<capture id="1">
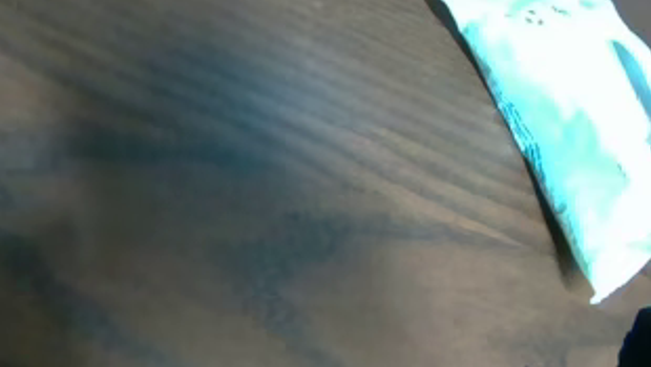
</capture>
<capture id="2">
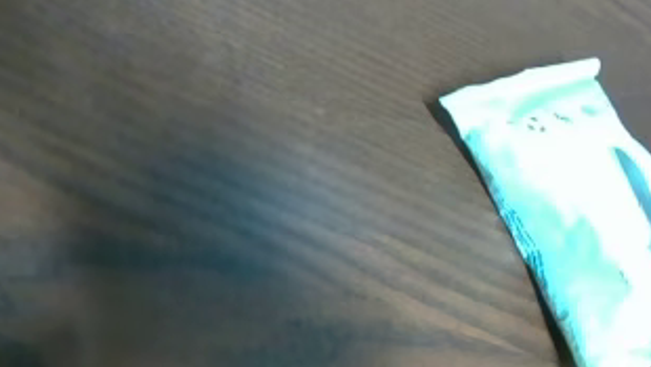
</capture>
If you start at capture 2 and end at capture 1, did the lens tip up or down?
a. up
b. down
b
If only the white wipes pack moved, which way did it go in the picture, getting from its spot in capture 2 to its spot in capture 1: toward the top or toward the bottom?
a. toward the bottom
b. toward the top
b
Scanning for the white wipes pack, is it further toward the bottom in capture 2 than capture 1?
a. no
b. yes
b
